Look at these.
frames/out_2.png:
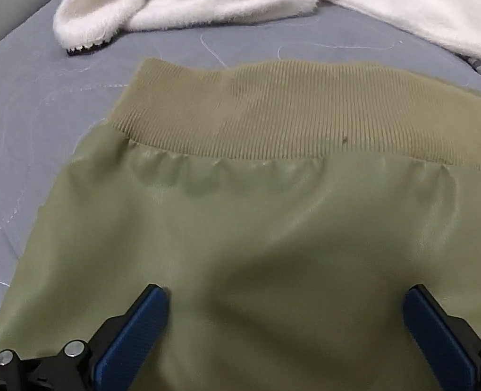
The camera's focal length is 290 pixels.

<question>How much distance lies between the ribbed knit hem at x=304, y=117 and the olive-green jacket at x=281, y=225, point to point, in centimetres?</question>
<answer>roughly 5.8 centimeters</answer>
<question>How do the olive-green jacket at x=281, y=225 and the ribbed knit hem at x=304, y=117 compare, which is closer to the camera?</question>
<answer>the olive-green jacket</answer>
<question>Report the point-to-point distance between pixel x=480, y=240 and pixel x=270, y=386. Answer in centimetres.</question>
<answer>roughly 10.5 centimeters</answer>
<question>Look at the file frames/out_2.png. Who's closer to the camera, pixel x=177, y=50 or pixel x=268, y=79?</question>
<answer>pixel x=268, y=79</answer>
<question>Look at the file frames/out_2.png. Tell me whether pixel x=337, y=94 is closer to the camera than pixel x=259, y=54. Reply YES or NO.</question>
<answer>YES</answer>
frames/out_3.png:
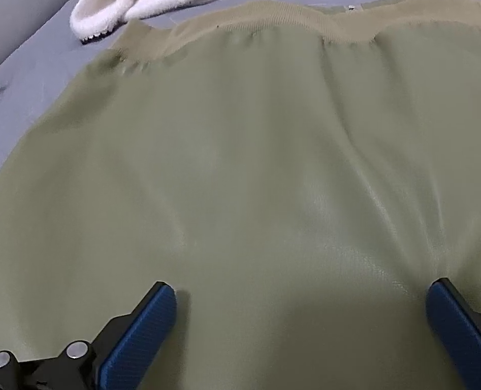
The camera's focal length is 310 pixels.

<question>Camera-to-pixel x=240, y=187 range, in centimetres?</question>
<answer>roughly 14.8 centimeters</answer>
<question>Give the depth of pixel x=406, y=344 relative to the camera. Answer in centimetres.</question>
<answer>roughly 9.2 centimeters</answer>
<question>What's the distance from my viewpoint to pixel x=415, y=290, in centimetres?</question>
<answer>roughly 10.1 centimeters</answer>
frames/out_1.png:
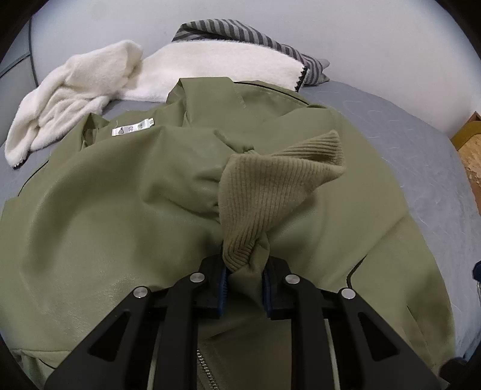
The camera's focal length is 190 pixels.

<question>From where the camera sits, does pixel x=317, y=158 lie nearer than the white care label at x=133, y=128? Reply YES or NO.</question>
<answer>YES</answer>
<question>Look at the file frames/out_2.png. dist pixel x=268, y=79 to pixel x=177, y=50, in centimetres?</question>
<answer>roughly 12.1 centimeters</answer>
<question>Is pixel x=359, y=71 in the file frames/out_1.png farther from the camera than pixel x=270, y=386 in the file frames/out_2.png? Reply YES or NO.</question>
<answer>YES</answer>
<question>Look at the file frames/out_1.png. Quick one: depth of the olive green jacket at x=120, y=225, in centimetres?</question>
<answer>roughly 9.5 centimeters</answer>
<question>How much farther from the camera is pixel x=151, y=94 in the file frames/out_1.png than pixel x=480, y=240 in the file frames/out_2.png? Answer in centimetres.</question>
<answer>18.0 centimeters</answer>
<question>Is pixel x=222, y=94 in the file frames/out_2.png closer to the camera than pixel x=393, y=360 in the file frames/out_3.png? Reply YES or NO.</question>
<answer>NO</answer>
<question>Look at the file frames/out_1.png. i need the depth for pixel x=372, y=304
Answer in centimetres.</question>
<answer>roughly 11.4 centimeters</answer>
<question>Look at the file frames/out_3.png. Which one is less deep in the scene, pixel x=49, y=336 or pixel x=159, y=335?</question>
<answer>pixel x=159, y=335</answer>
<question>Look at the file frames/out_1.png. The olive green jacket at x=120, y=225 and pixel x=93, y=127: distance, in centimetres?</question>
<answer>roughly 20.3 centimeters</answer>
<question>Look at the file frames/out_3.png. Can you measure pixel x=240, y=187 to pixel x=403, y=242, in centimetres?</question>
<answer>roughly 7.7 centimeters</answer>
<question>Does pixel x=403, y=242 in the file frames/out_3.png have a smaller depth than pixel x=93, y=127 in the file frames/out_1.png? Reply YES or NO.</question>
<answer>YES</answer>
